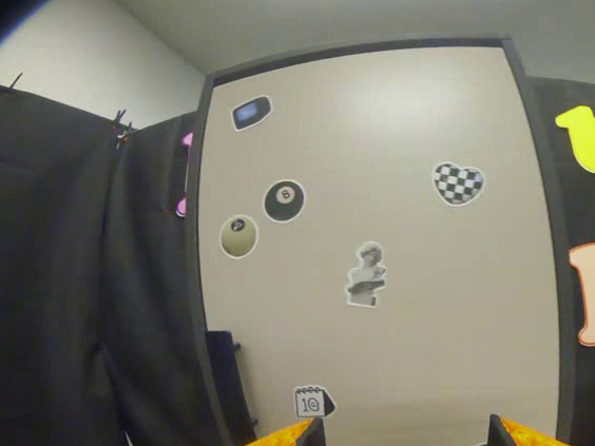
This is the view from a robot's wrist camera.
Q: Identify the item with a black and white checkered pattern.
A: It is a heart-shaped sticker.
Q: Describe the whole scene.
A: A pale, dark-framed panel decorated with several stickers fills most of the view, with black fabric hanging to its left. Colourful shapes sit on a dark surface to the right, and yellow-orange tips poke in along the bottom edge.
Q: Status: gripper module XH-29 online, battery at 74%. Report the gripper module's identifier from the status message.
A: The gripper module's identifier is XH-29.
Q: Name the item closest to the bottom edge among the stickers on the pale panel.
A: It is a sticker of a small calendar page with a spiral-bound top.
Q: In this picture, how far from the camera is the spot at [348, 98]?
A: ~34.7 centimetres
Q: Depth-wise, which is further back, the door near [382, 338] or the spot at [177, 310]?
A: the spot at [177, 310]
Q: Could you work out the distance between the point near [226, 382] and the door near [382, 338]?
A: ~16.0 centimetres
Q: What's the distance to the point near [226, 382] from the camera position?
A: ~28.9 centimetres
